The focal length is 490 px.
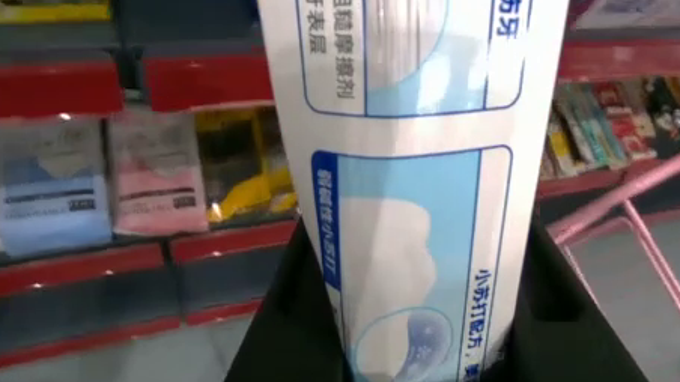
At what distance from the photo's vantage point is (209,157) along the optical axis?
0.718 metres

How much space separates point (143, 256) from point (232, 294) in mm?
398

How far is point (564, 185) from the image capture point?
92.6cm

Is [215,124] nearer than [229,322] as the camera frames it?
Yes

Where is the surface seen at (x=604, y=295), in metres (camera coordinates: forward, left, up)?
(1.427, -0.793, -0.317)

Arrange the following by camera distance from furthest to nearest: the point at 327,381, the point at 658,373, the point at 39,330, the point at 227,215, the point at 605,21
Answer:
1. the point at 658,373
2. the point at 39,330
3. the point at 227,215
4. the point at 605,21
5. the point at 327,381

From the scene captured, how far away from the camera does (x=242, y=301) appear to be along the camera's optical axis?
42.36 inches

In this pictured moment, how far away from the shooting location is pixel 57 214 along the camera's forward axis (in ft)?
2.086

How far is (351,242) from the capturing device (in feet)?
0.221

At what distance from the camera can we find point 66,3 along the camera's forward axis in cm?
30.9

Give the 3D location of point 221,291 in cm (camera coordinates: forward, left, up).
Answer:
(107.1, 25.3, -21.8)

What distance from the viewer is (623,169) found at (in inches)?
38.35

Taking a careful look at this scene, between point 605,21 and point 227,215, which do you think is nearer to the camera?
point 605,21

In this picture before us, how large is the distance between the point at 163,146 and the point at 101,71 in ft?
1.269

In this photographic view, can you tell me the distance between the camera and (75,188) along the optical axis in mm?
648

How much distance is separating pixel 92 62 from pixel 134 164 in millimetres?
385

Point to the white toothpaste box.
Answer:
[402, 84]

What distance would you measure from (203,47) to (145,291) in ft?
2.692
